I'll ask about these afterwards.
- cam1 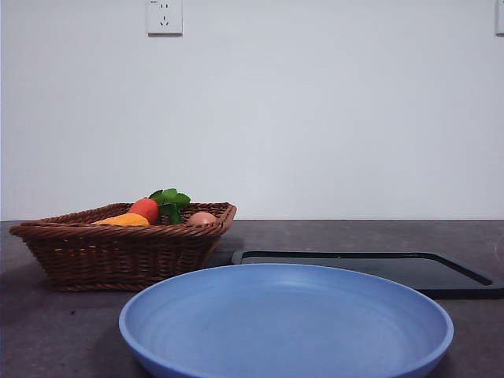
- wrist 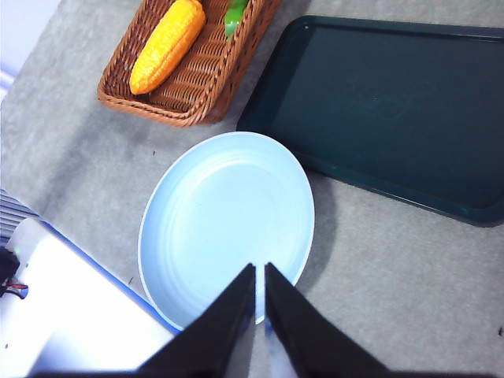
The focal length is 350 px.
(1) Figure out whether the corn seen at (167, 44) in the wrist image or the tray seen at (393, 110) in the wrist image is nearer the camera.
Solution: The tray.
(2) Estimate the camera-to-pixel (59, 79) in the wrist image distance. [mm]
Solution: About 626 mm.
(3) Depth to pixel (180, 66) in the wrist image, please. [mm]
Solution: About 467 mm.
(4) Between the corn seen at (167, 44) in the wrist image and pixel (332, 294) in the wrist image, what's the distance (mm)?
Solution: About 343 mm.
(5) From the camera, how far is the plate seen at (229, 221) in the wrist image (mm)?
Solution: About 365 mm.
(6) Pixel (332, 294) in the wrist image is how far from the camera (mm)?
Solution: About 294 mm.
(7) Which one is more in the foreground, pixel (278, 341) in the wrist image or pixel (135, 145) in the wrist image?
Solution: Pixel (278, 341) in the wrist image.
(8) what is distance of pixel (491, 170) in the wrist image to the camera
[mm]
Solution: About 260 mm.
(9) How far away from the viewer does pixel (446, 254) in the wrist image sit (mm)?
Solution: About 262 mm.
